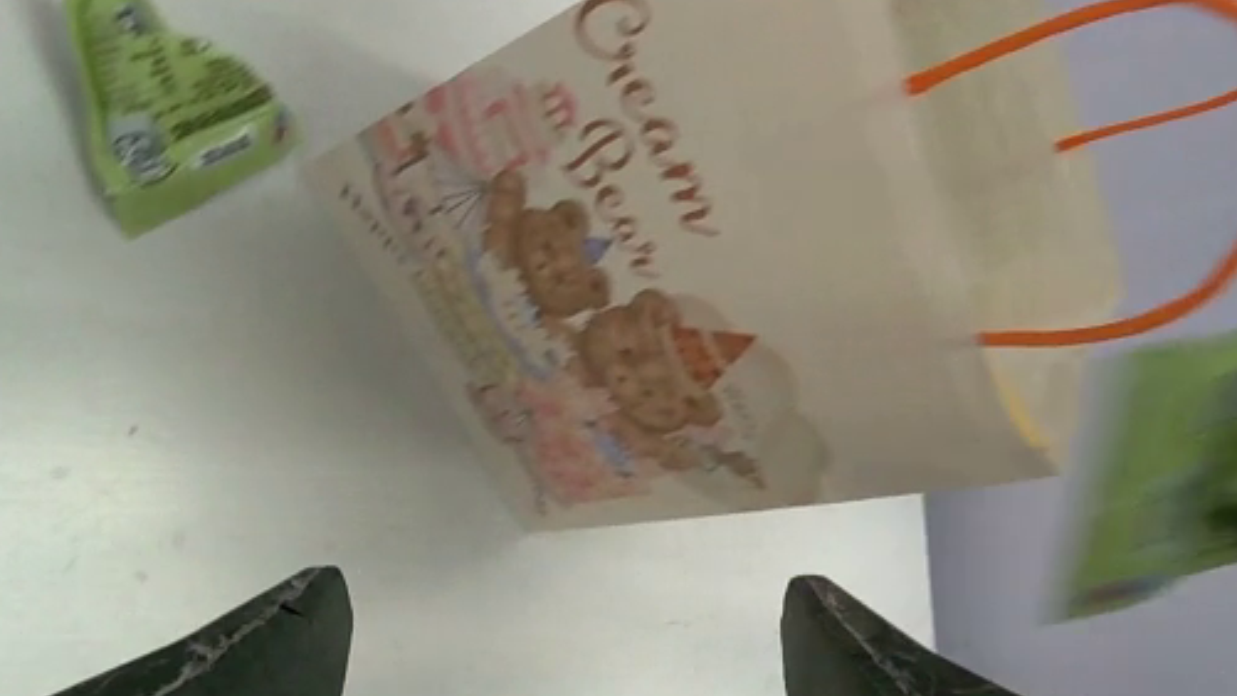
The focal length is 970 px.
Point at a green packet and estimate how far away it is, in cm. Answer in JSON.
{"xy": [183, 119], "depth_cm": 37.2}
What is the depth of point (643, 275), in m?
0.349
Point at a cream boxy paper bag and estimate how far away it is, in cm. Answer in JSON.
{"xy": [690, 248], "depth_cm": 33.1}
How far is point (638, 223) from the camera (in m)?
0.340
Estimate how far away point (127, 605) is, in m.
0.360
